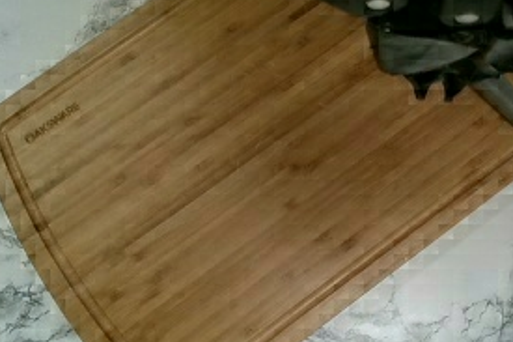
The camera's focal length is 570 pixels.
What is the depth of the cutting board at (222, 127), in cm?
47.2
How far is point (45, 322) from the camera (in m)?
0.448
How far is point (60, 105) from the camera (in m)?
0.468
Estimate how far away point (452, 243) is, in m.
0.452
